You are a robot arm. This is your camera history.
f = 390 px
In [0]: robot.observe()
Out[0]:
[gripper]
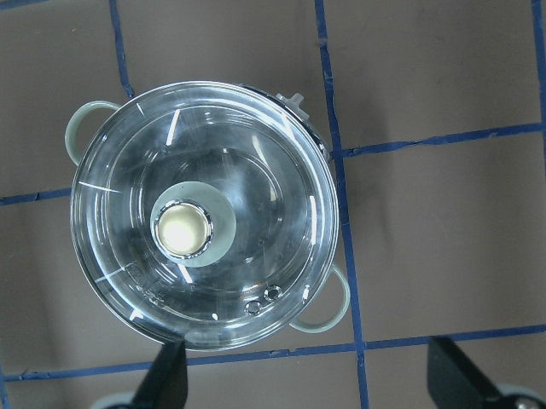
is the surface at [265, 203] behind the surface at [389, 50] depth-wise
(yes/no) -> no
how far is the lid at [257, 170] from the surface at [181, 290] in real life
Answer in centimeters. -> Straight line: 13.4 centimeters.
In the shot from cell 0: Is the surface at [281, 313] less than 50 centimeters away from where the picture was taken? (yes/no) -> yes
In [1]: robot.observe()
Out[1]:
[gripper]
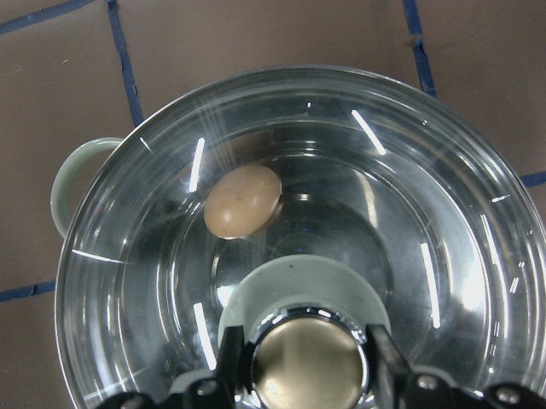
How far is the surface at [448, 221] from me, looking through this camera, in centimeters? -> Depth: 22.2 centimeters.
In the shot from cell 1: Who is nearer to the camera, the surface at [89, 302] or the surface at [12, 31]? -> The surface at [89, 302], by the look of it.
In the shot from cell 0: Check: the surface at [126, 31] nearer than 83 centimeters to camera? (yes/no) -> yes
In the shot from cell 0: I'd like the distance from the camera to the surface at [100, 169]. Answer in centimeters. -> 36.2 centimeters or so.
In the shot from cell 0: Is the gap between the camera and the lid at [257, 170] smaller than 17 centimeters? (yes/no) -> no
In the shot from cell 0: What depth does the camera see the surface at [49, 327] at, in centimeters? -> About 51.8 centimeters from the camera.
